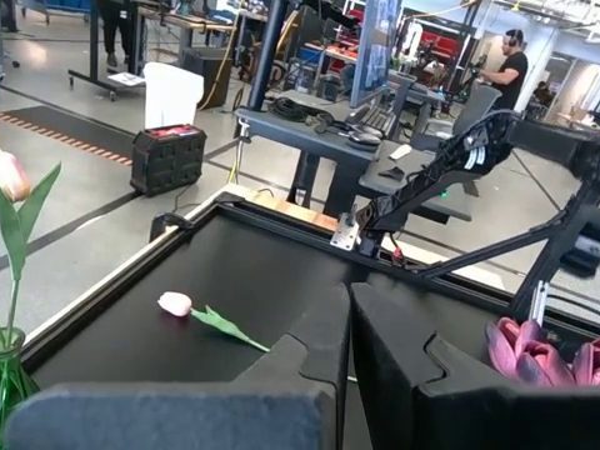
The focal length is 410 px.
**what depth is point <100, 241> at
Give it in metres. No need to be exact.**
2.2 m.

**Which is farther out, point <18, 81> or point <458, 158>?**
Point <18, 81>.

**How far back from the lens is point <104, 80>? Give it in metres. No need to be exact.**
4.4 m.

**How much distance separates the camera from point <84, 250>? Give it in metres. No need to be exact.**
2.1 m.

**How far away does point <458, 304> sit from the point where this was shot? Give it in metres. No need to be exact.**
0.9 m.

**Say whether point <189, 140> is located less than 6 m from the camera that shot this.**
Yes.

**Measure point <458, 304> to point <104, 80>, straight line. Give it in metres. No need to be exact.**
4.6 m.

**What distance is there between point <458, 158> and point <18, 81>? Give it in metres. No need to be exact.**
4.8 m.

